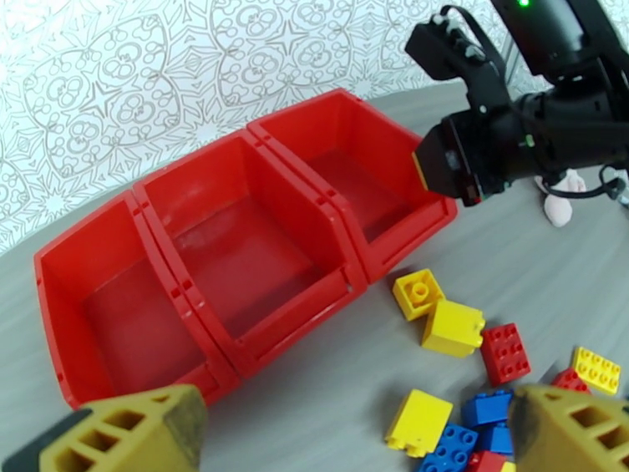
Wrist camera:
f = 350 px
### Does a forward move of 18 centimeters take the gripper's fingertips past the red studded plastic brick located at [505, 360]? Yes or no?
yes

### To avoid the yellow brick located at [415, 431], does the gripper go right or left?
left

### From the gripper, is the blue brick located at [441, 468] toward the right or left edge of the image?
right

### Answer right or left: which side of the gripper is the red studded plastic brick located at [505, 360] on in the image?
right

